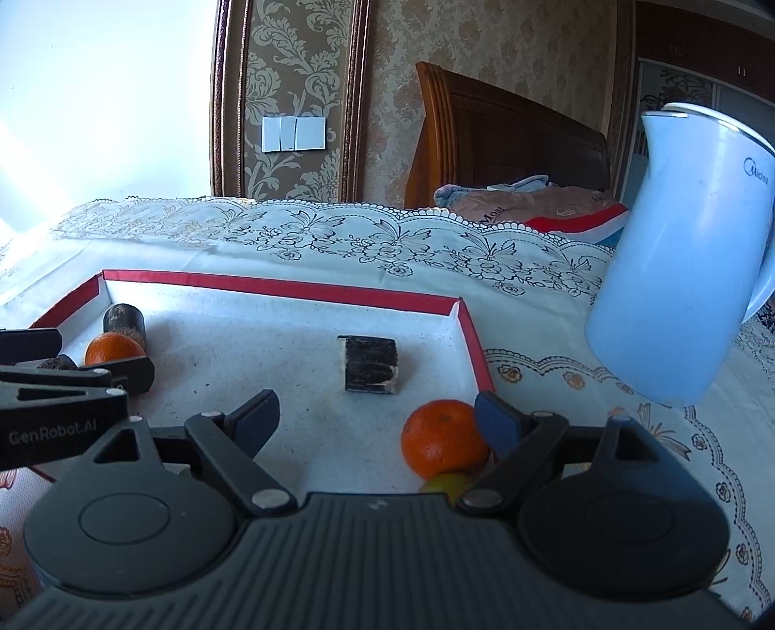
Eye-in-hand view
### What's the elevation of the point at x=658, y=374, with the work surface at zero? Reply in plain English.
The point at x=658, y=374 is 20 mm above the work surface.

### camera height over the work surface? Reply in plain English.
The camera is 160 mm above the work surface.

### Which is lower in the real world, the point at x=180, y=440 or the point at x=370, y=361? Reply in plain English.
The one that's lower is the point at x=370, y=361.

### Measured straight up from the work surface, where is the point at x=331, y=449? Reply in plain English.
Relative to the work surface, the height of the point at x=331, y=449 is 0 mm.

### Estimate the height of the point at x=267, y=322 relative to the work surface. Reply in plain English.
Measured up from the work surface, the point at x=267, y=322 is at 0 mm.

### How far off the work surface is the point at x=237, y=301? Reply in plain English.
Measured up from the work surface, the point at x=237, y=301 is at 17 mm.

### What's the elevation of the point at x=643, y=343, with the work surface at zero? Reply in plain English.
Relative to the work surface, the height of the point at x=643, y=343 is 35 mm.

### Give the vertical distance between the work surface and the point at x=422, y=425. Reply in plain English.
The point at x=422, y=425 is 29 mm above the work surface.

